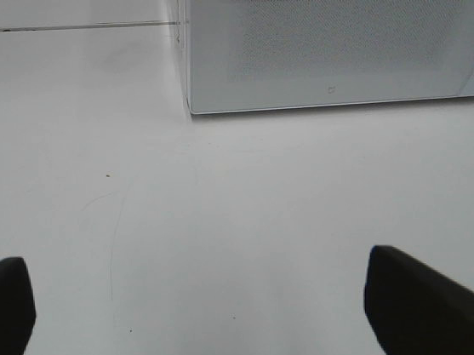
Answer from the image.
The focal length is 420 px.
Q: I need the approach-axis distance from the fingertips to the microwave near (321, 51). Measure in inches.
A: The approach depth from the fingertips to the microwave near (321, 51) is about 15.6 inches.
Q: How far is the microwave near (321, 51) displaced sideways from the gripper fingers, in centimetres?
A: The left/right displacement of the microwave near (321, 51) relative to the tool tip is 14.2 centimetres right.
